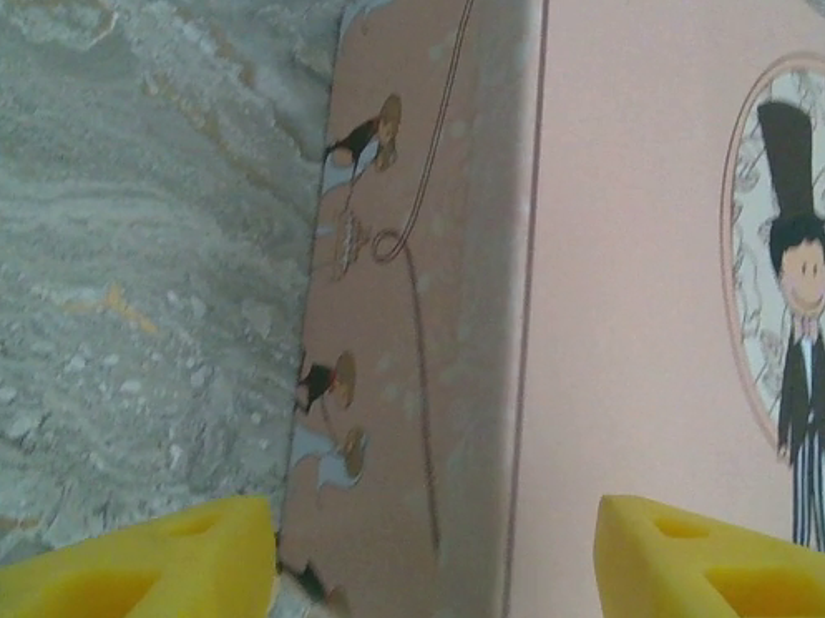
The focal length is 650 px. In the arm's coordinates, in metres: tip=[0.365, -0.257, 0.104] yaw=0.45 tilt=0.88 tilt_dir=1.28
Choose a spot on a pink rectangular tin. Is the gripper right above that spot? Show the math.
Pink rectangular tin: at (634, 269)
Going straight down, the gripper lands at: (208, 465)
Offset right in the image ≈ 0.048 m
Offset up in the image ≈ 0.041 m
Image right, in the arm's axes = (cos(yaw), sin(yaw)) = (cos(0.45), sin(0.45)) = (0.900, 0.435)
Image up, in the arm's axes = (-sin(yaw), cos(yaw)) = (-0.435, 0.900)
Move = offset right × image right + offset up × image up = 0.048 × (0.900, 0.435) + 0.041 × (-0.435, 0.900) = (0.025, 0.058) m
Target = tip + move = (0.365, -0.257) + (0.025, 0.058) = (0.390, -0.199) m
Distance to move = √(0.025² + 0.058²) = 0.063 m
Lined up (within 0.02 m)? 0.063 ≥ 0.02, so no
